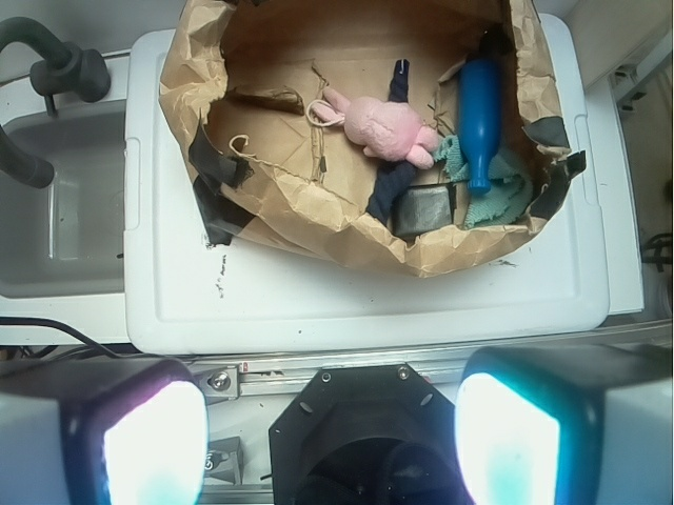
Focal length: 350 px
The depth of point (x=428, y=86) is 309 mm.
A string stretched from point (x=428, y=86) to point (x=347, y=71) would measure 75 mm.
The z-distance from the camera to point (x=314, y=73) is 310 mm.
